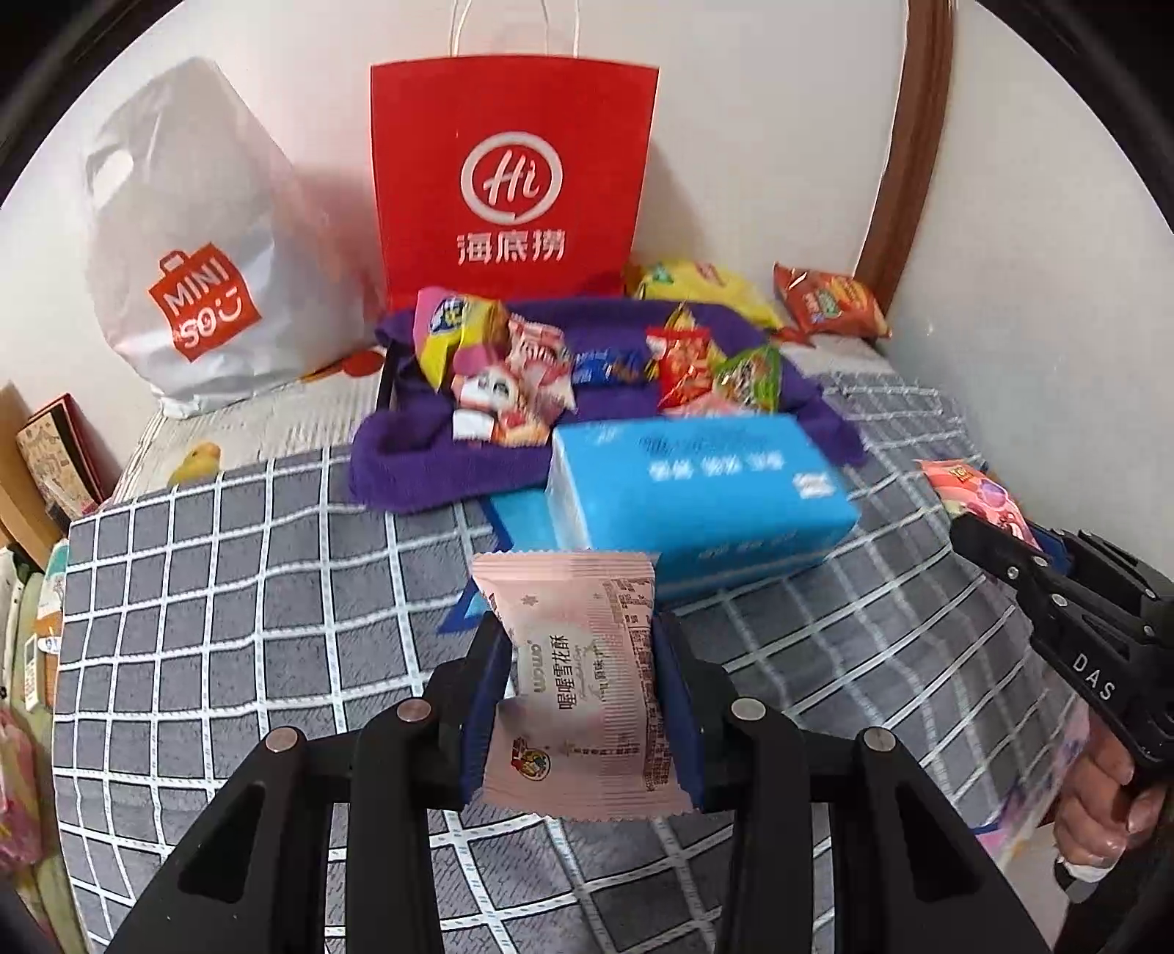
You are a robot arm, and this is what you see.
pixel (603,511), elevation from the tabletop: 5.4 cm
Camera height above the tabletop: 20.2 cm
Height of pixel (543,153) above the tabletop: 17.4 cm
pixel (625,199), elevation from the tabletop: 13.5 cm
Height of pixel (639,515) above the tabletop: 5.5 cm
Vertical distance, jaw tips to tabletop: 8.1 cm
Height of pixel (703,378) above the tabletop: 2.9 cm
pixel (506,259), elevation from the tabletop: 7.5 cm
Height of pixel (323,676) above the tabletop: 0.0 cm
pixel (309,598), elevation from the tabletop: 0.0 cm
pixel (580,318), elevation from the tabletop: 1.8 cm
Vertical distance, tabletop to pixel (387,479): 2.8 cm
